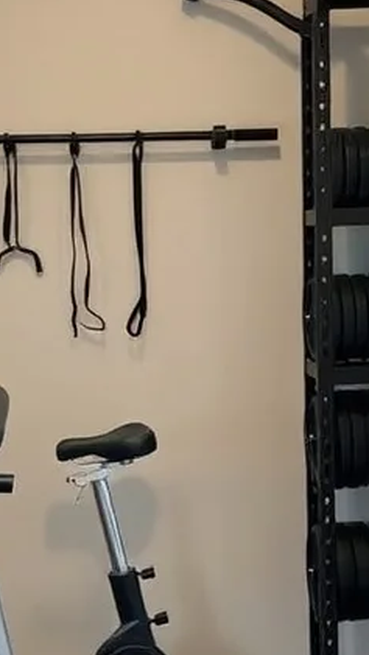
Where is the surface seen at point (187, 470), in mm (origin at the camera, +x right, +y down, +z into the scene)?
(9, 424, 3323)

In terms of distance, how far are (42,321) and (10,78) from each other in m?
0.69

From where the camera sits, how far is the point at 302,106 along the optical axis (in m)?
3.16

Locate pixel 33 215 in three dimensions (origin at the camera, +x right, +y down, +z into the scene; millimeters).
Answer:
(-430, -318, 3227)

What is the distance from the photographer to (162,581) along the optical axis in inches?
132

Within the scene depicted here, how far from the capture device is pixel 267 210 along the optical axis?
329 cm

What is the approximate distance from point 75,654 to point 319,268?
139 cm

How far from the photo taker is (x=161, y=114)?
3237 mm

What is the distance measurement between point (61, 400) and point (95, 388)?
11 cm

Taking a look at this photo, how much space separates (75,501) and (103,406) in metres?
0.29

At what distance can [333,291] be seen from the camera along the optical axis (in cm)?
298

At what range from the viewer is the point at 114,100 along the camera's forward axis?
10.6ft

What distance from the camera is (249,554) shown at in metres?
3.37

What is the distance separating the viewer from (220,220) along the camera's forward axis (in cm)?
327

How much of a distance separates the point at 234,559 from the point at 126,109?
1.35 m

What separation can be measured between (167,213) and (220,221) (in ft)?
0.51

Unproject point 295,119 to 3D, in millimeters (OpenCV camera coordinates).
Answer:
(316, -597, 3278)

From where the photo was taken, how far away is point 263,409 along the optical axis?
333 centimetres
